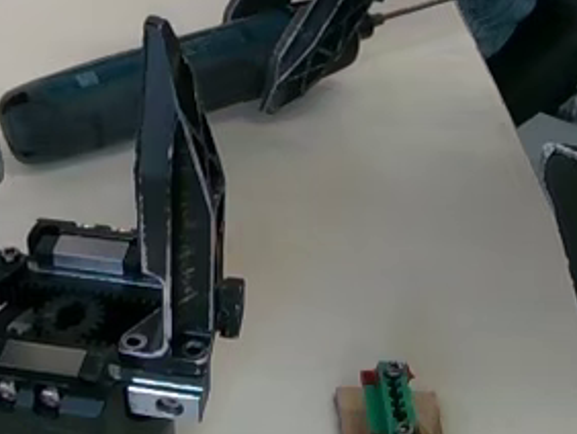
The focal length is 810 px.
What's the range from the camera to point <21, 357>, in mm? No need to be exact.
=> 184
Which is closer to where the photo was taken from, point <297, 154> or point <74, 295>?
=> point <74, 295>
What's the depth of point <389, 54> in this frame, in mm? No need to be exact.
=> 427
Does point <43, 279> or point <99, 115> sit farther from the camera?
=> point <99, 115>
